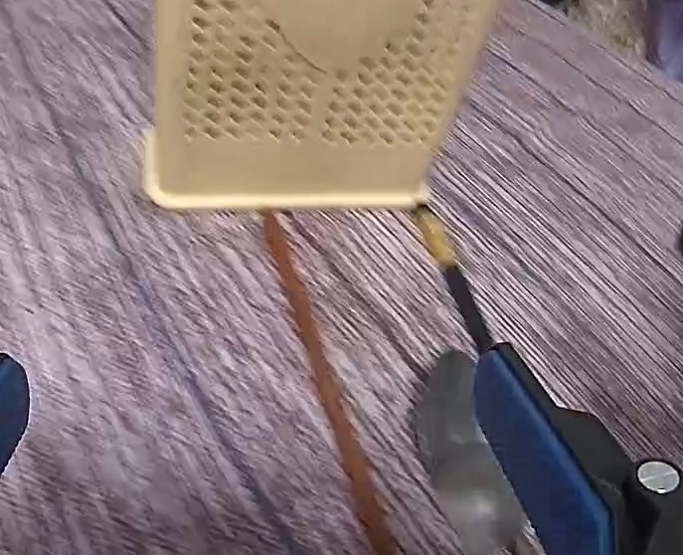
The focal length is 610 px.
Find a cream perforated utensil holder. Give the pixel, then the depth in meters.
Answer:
(329, 27), 0.204 meters

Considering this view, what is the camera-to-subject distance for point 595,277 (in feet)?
0.925

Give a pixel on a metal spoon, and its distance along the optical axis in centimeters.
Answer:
(462, 462), 19.2 centimeters

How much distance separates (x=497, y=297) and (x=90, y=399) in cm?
16.8

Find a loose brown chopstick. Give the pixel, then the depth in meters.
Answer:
[348,443], 0.196 meters

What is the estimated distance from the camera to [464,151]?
1.090 ft

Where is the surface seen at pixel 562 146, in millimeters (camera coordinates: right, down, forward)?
(142, -78, 363)

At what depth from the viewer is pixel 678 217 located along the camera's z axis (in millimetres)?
340

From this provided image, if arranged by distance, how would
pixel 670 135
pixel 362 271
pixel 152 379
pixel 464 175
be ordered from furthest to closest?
1. pixel 670 135
2. pixel 464 175
3. pixel 362 271
4. pixel 152 379

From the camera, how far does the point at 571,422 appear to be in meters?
0.091

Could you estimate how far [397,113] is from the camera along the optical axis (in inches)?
9.74

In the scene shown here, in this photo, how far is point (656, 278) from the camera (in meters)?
0.292

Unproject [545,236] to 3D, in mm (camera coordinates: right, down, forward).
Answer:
(103, -18, 296)

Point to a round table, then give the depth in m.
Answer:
(88, 233), 0.232 m

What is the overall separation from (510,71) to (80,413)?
37.7 cm

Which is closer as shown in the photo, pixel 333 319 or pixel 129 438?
pixel 129 438

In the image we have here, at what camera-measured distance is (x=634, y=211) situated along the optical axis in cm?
33.2

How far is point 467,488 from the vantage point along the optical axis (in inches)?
7.53

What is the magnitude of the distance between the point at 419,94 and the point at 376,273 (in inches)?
2.98

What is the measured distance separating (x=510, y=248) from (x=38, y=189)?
0.218 metres

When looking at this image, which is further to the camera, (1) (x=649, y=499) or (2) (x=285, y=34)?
(2) (x=285, y=34)
